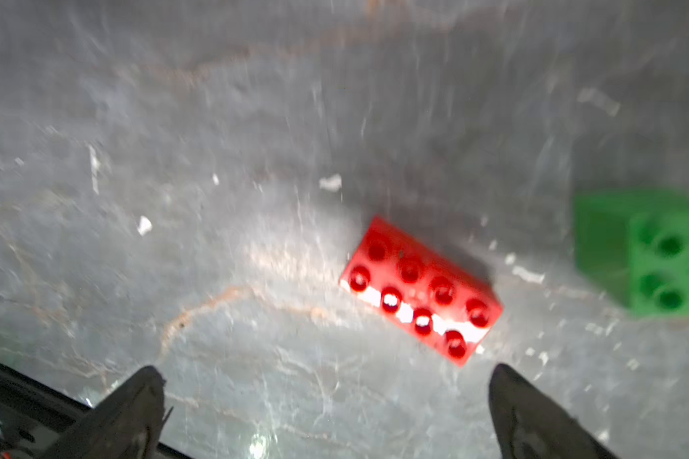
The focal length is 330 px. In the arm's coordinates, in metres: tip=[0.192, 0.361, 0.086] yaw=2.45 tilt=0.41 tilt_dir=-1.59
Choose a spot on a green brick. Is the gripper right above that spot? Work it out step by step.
Green brick: pixel (679, 250)
Where the gripper would land: (361, 295)
Offset right in the image ≈ 0.103 m
Offset up in the image ≈ 0.032 m
Image right, in the arm's axes = (cos(yaw), sin(yaw)) = (cos(2.45), sin(2.45)) = (-0.770, 0.638)
Image up, in the arm's axes = (-sin(yaw), cos(yaw)) = (-0.638, -0.770)
Move = offset right × image right + offset up × image up = 0.103 × (-0.770, 0.638) + 0.032 × (-0.638, -0.770) = (-0.100, 0.041) m
Target = tip + move = (0.192, 0.361) + (-0.100, 0.041) = (0.092, 0.402) m
Length of the move = √((-0.100)² + 0.041²) = 0.108 m
Lined up (within 0.02 m)? 0.108 ≥ 0.02, so no
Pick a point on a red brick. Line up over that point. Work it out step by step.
Red brick: pixel (422, 289)
Where the gripper would land: (361, 295)
Offset right in the image ≈ 0.025 m
Offset up in the image ≈ 0.004 m
Image right, in the arm's axes = (cos(yaw), sin(yaw)) = (cos(2.45), sin(2.45)) = (-0.770, 0.638)
Image up, in the arm's axes = (-sin(yaw), cos(yaw)) = (-0.638, -0.770)
Move = offset right × image right + offset up × image up = 0.025 × (-0.770, 0.638) + 0.004 × (-0.638, -0.770) = (-0.022, 0.013) m
Target = tip + move = (0.192, 0.361) + (-0.022, 0.013) = (0.170, 0.374) m
Length of the move = √((-0.022)² + 0.013²) = 0.026 m
Lined up to begin with (within 0.02 m)? 0.026 ≥ 0.02, so no
